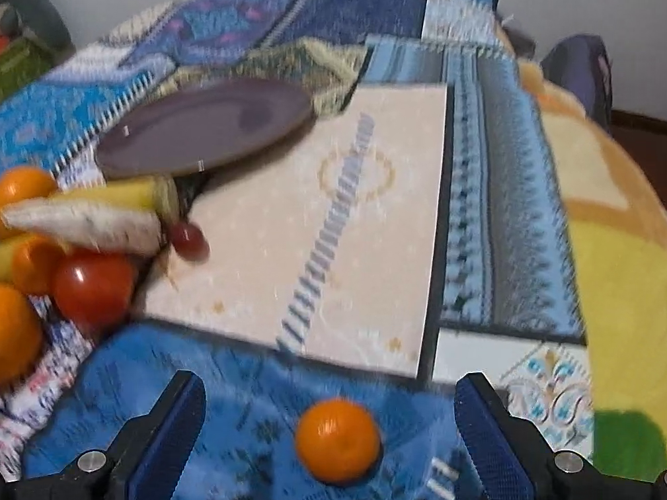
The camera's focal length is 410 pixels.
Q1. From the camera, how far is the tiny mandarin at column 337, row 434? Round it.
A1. 15 centimetres

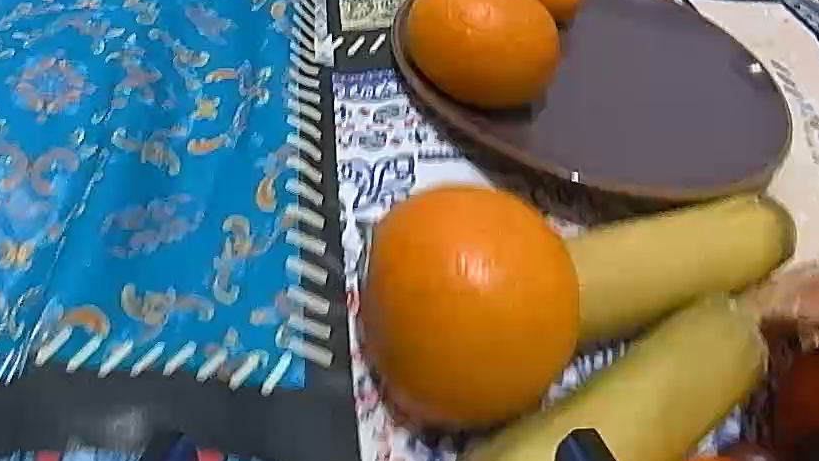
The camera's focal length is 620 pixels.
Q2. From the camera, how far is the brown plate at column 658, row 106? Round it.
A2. 26 centimetres

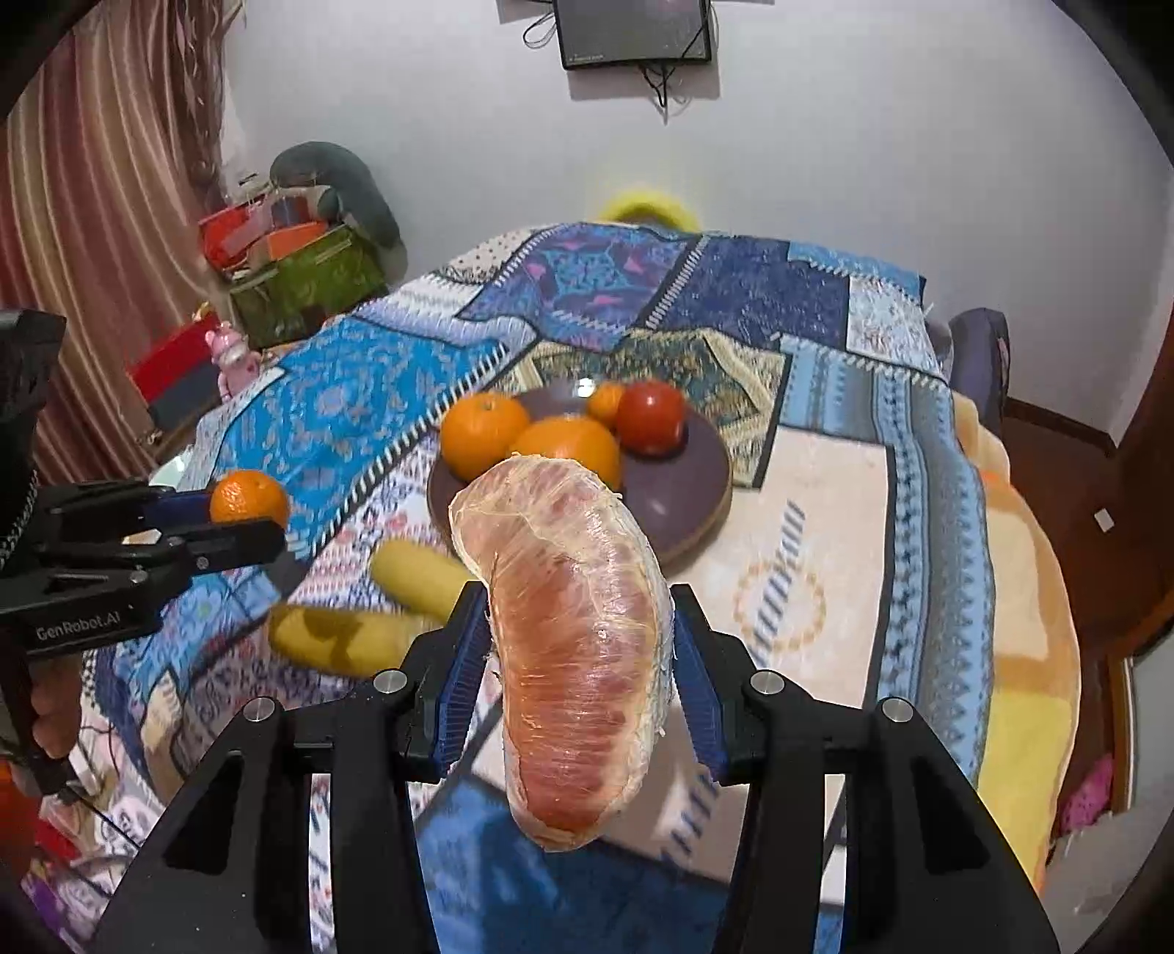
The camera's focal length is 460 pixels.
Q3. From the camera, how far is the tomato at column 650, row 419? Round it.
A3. 28 centimetres

